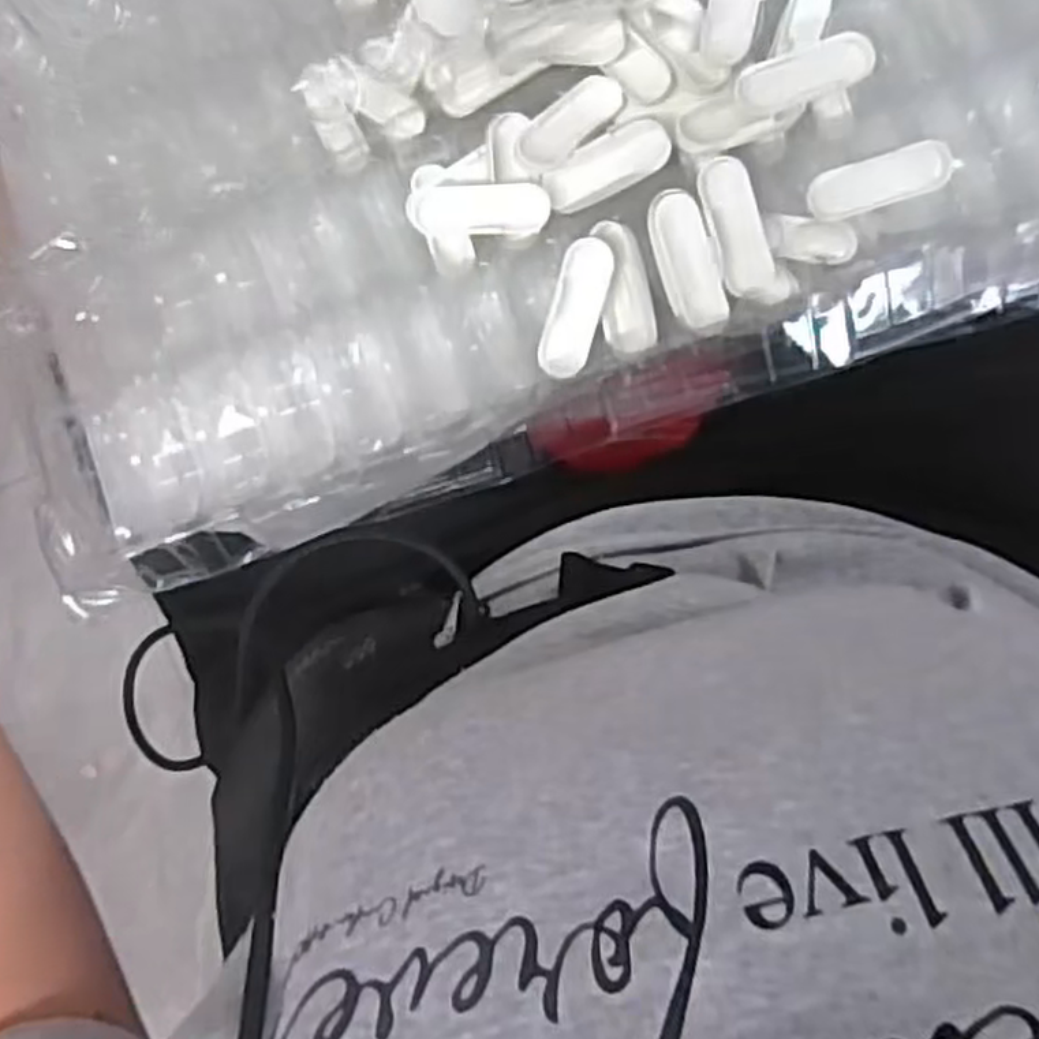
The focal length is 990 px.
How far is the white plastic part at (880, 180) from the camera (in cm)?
46.9
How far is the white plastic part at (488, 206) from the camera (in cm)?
48.8
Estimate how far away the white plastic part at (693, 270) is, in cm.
46.2
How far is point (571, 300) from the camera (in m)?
0.47
